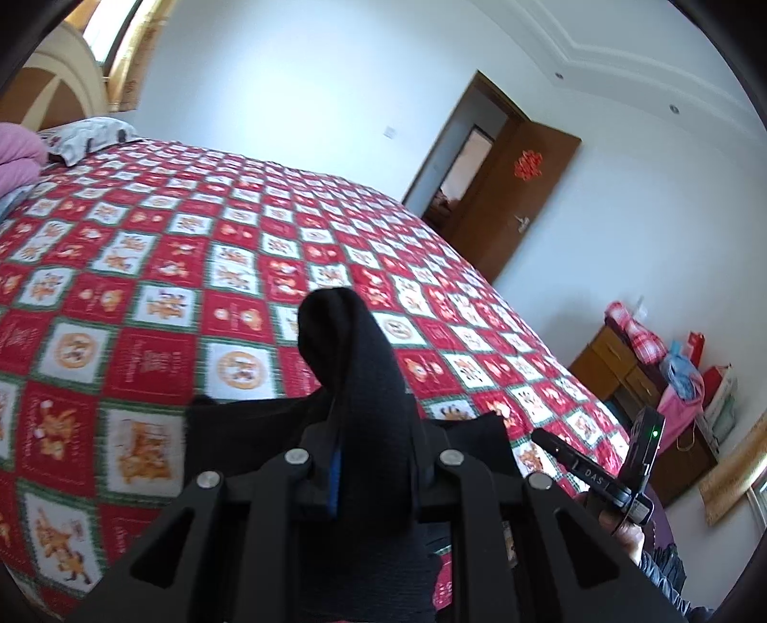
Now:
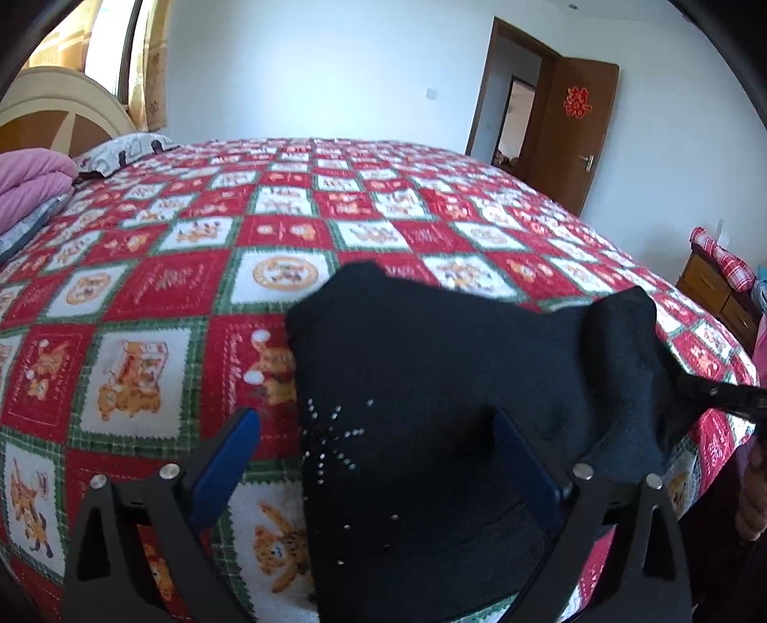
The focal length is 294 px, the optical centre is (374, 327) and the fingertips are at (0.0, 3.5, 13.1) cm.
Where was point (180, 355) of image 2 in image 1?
[178, 438]
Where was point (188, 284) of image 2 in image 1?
[169, 371]
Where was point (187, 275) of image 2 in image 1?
[166, 360]
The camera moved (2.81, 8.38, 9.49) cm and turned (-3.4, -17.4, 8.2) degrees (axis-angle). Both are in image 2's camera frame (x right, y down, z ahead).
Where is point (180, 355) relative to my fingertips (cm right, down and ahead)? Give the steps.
Same point in image 1: (178, 438)
Lens distortion: too large to triangulate
Depth by eye: about 14.5 cm
Right of the camera: about -11.4 cm
Down from the camera: about 1.7 cm
From the fingertips = (right, down, depth) - fingertips = (-11.4, 1.7, 14.5) - (0.0, 3.5, 13.1) = (-11.4, -1.8, 1.4) cm
Would the fingertips close on that exact spot? no
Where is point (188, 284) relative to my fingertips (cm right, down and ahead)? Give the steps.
Same point in image 1: (169, 371)
Lens distortion: too large to triangulate
Depth by eye: about 19.1 cm
Right of the camera: about -14.3 cm
Down from the camera: about -3.3 cm
From the fingertips = (right, down, depth) - fingertips = (-14.3, -3.3, 19.1) - (0.0, 3.5, 13.1) = (-14.3, -6.8, 6.0) cm
Would the fingertips close on that exact spot? no
